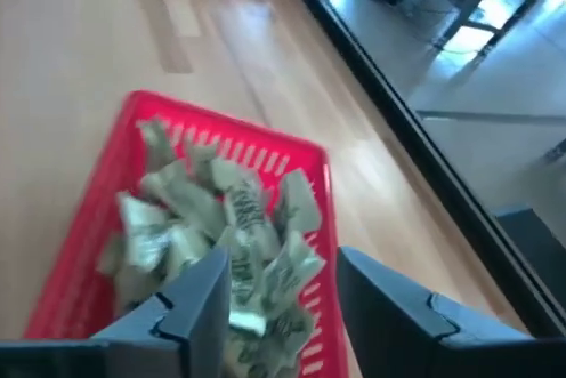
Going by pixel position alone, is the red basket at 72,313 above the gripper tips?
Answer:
no
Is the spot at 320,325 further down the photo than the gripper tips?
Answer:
yes
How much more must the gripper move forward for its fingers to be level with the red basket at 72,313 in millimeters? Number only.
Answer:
18
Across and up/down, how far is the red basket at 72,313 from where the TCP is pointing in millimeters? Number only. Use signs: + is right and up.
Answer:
[-79, -31]
